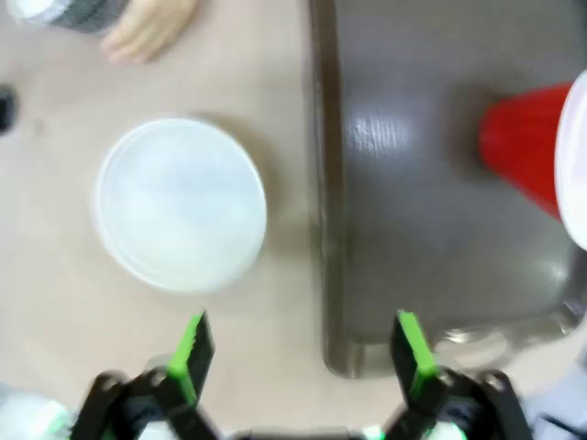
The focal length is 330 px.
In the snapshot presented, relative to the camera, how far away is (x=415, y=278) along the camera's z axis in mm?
255

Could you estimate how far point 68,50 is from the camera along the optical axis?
196 millimetres

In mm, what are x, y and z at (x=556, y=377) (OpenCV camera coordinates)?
(340, 197, 311)

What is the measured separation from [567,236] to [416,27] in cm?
23.3

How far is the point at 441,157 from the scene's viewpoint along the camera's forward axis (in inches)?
8.74

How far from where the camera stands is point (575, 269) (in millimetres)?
254

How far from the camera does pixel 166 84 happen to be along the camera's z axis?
0.686 ft

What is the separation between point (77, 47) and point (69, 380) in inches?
14.41

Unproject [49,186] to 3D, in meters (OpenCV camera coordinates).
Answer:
(-0.217, -0.036, 0.232)

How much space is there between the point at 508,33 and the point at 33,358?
596 mm

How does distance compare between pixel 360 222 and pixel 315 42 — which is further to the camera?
pixel 360 222

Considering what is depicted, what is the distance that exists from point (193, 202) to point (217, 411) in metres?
0.230

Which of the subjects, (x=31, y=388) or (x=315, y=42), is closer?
(x=315, y=42)

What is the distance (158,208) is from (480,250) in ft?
0.846

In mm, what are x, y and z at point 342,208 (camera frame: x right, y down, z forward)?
(32, -13, 235)

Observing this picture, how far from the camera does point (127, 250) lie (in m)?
0.207

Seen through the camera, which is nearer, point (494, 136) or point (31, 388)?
point (494, 136)

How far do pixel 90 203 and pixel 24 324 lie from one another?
205 millimetres

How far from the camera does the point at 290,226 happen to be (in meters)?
0.242

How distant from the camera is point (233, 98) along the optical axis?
0.699 ft

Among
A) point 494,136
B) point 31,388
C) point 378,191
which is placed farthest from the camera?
point 31,388

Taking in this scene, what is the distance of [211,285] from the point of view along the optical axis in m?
0.207

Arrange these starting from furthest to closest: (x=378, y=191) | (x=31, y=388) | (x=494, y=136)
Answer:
(x=31, y=388) > (x=378, y=191) > (x=494, y=136)
